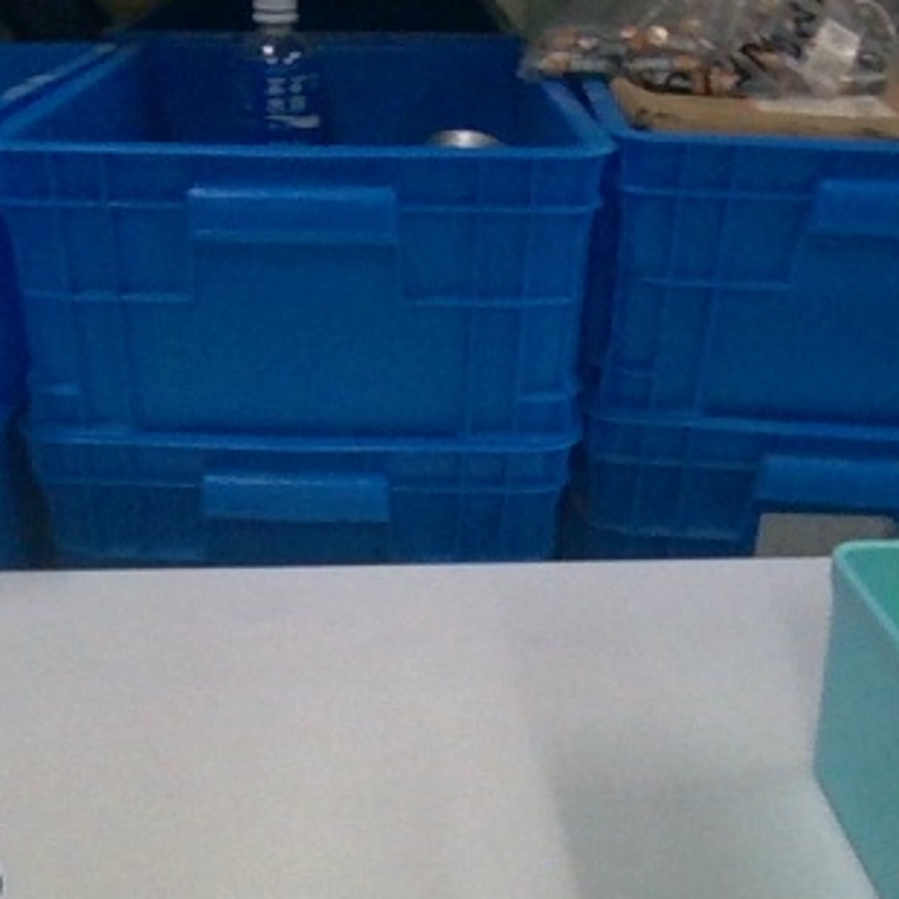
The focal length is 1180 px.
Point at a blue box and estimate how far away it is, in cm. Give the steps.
Pixel: (366, 282)
Opposite edges: (13, 237), (587, 237)
Size in the image = 587 − 13 = 574 px
Actual size ≈ 29.0 cm
Distance = focal length × actual size ÷ size in the image = 1180 × 29.0 ÷ 574 = 59.6 cm
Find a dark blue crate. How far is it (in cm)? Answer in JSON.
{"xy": [862, 282], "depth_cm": 63.3}
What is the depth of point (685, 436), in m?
0.681
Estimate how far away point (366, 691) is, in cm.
53.3
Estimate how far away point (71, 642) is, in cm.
56.3
